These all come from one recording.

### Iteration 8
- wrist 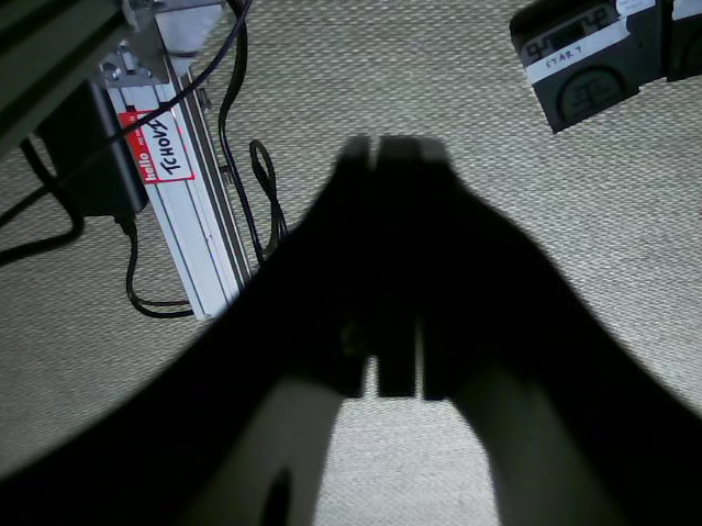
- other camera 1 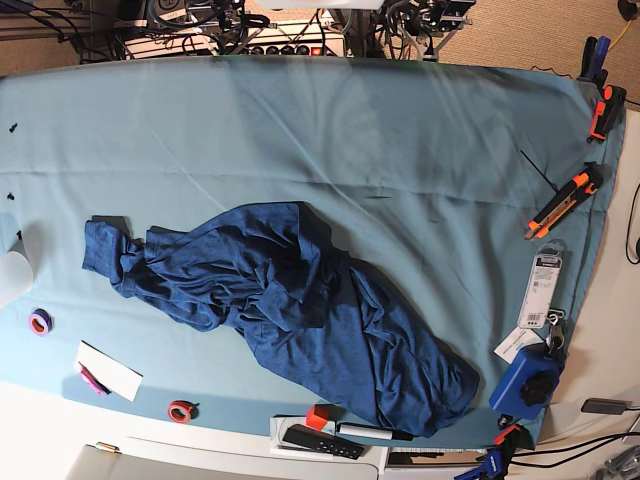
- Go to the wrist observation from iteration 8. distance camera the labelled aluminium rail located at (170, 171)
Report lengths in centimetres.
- 57.9 cm
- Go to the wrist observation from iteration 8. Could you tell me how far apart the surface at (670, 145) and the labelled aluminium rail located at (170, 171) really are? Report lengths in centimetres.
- 52.6 cm

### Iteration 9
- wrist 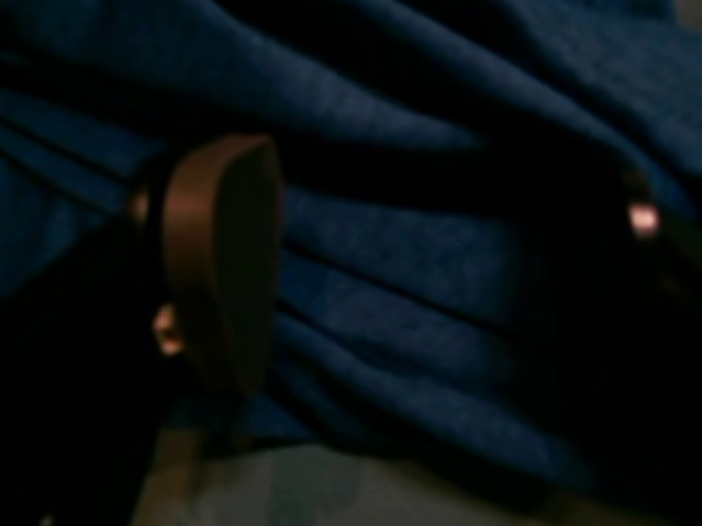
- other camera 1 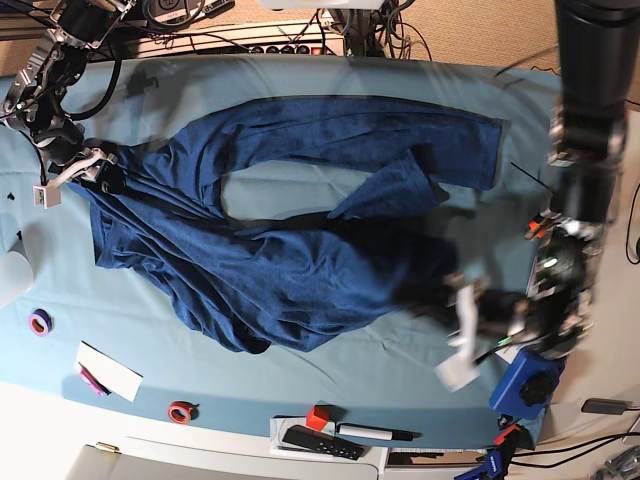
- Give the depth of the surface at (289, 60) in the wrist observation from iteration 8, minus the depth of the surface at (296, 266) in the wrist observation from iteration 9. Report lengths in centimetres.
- 45.7 cm
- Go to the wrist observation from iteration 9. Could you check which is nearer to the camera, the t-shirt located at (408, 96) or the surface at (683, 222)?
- The surface at (683, 222)
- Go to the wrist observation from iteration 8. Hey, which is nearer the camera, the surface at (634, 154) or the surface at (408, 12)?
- The surface at (408, 12)
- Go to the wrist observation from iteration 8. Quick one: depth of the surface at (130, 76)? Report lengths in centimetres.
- 49.6 cm
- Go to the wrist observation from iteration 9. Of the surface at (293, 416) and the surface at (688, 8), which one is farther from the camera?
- The surface at (293, 416)
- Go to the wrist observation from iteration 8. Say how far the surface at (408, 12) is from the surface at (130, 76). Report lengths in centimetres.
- 24.8 cm
